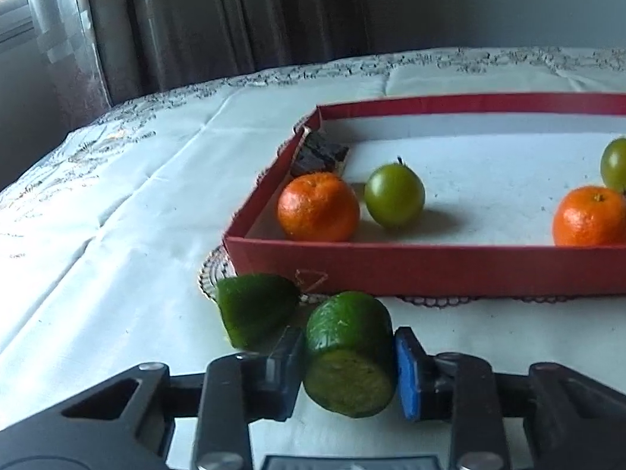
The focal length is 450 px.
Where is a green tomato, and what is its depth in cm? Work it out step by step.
Position in the image: (395, 193)
Opposite edges: (375, 171), (413, 220)
Apparent size = sqrt((413 - 375)**2 + (220 - 171)**2) = 62 px
Actual size ~ 3.4 cm
Distance = focal length * actual size / apparent size = 450 * 3.4 / 62 = 24.7 cm
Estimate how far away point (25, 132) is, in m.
0.70
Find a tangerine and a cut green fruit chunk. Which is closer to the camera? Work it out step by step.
Tangerine: at (319, 207), depth ~ 22.9 cm
Cut green fruit chunk: at (349, 335), depth ~ 12.7 cm
Comparison: 12.7 < 22.9
Closer to the camera: cut green fruit chunk
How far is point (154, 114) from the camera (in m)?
0.55
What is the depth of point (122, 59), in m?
0.69
